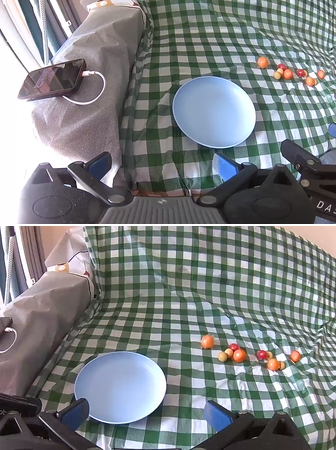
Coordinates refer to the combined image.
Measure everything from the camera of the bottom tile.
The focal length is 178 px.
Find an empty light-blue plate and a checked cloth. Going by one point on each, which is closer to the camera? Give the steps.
Empty light-blue plate: at (120, 387), depth ≈ 38.3 cm
Checked cloth: at (196, 271), depth ≈ 61.2 cm
Depths: 38.3 < 61.2
Closer to the camera: empty light-blue plate
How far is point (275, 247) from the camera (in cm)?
48.5
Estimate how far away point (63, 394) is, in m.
0.364
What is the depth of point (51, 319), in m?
0.411
